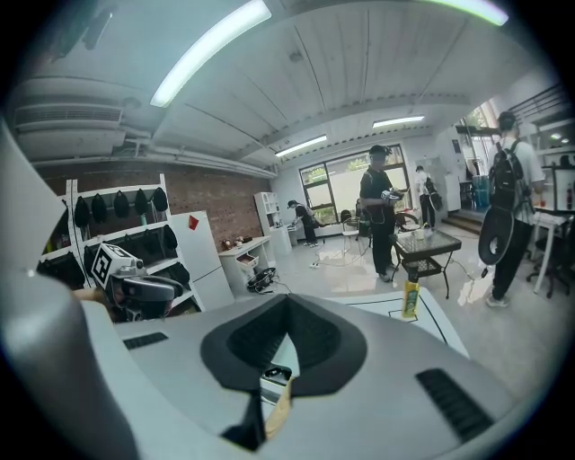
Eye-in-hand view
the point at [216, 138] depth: 2.18 m
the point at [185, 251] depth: 1.40 m
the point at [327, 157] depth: 4.07 m
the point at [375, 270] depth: 1.90 m
